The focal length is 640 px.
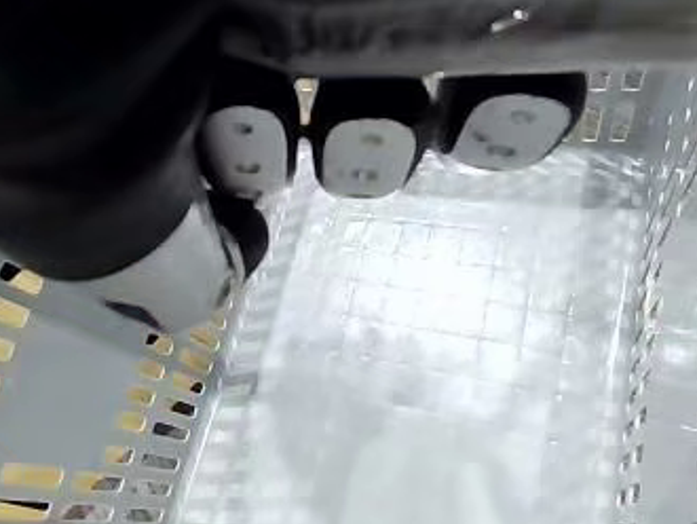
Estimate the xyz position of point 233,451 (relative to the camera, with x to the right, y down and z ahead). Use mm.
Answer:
(-65, 106, 362)

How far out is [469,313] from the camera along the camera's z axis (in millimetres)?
364

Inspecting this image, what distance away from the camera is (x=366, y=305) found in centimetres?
37.6

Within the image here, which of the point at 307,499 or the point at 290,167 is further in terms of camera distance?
the point at 307,499

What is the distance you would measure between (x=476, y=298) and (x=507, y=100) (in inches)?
11.22

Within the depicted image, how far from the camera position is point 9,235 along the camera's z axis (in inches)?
2.82

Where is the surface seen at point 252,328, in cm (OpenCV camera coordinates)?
(-5.8, 4.0, 38.4)

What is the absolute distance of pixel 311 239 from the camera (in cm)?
39.6

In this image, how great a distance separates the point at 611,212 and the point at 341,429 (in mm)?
184

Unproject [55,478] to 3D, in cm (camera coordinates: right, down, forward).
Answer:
(-12.7, 9.5, 26.9)

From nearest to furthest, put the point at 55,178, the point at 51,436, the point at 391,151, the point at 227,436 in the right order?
1. the point at 55,178
2. the point at 391,151
3. the point at 51,436
4. the point at 227,436

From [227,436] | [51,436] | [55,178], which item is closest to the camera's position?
[55,178]

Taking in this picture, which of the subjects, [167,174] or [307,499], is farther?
[307,499]

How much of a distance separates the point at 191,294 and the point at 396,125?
4.2cm

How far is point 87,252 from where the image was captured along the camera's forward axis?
0.259 ft

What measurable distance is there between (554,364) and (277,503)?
0.160 meters

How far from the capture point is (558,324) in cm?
35.2

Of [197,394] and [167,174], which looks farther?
[197,394]

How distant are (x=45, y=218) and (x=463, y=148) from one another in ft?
0.207

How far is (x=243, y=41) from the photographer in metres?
0.072

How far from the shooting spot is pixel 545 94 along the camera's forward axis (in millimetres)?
86

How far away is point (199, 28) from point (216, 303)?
0.058m

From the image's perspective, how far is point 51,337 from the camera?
0.251 meters
